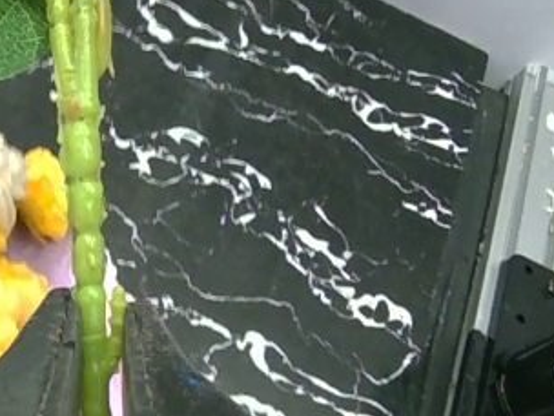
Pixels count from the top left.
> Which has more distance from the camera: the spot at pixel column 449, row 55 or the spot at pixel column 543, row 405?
The spot at pixel column 449, row 55
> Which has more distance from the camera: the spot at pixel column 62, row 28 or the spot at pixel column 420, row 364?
The spot at pixel column 420, row 364
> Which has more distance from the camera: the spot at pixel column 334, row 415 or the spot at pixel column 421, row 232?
The spot at pixel column 421, row 232
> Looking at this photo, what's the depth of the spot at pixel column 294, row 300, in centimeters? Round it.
51 centimeters
